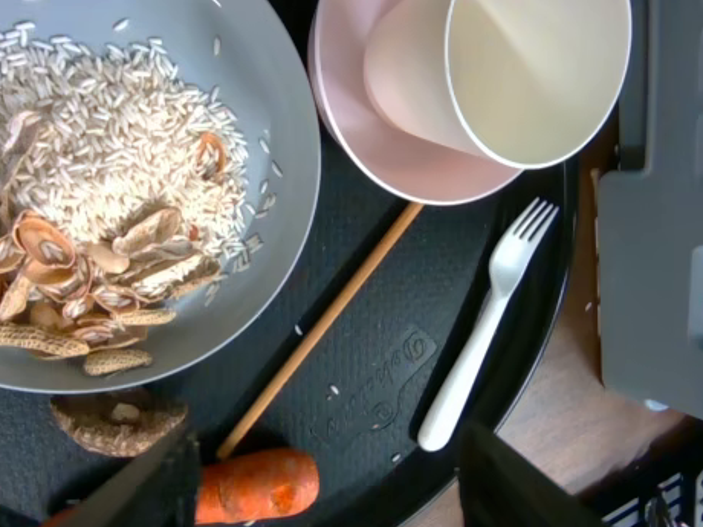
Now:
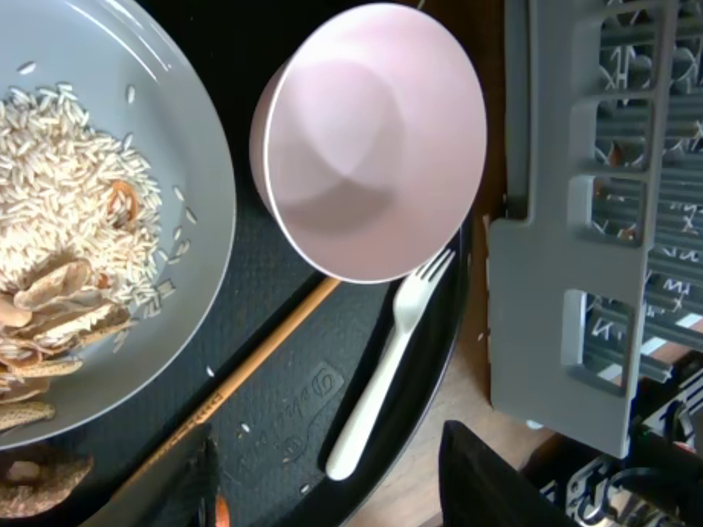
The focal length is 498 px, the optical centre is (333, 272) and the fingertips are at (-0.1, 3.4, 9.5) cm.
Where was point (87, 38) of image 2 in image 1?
out of view
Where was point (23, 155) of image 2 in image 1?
[118, 106]
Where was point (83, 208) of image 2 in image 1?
[173, 158]
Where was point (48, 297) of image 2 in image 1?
[143, 244]
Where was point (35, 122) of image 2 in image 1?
[129, 76]
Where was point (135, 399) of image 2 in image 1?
[224, 352]
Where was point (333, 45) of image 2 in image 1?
out of view
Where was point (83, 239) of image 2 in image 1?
[174, 188]
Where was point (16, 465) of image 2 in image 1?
[119, 406]
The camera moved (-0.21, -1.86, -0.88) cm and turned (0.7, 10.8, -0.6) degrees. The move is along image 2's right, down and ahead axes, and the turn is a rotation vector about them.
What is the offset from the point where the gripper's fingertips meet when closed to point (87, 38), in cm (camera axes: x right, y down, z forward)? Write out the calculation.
Same point in image 1: out of view, so can't triangulate
Depth ≈ 18.5 cm
Right of the camera = (x - centre x) × depth / focal length = (87 - 333) × 18.5 / 498 = -9.1 cm
Down from the camera = (y - centre y) × depth / focal length = (38 - 272) × 18.5 / 498 = -8.7 cm
Offset = (right, down, depth) - fingertips = (-9.1, -8.7, 18.5) - (-0.1, 3.4, 9.5) = (-9.0, -12.1, 9.0) cm
If I closed now, would that point be between the fingertips? no
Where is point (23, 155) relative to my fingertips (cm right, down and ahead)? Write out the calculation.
Same point in image 1: (118, 106)
Lens distortion: small
With the camera's turn undone = (118, 106) rotated by (-0.7, -10.8, 0.6) degrees = (-2, 92)
Parallax in y = 92 - 155 = -63 px
Pixels from centre = 92 - 272 = -180 px
Depth = (focal length × move down - pixels from centre × move ahead) / parallax = (498 × (-1.86) - (-180) × (-0.88)) / (-63) = (-926.28 - 158.4) / (-63) = -1084.68 / (-63) = 17.2 cm
Right of the camera ≈ -10.9 cm
Down from the camera ≈ -4.1 cm
Offset = (right, down, depth) - fingertips = (-10.9, -4.1, 17.2) - (-0.1, 3.4, 9.5) = (-10.8, -7.5, 7.7) cm
If I closed now, would that point be between the fingertips? no
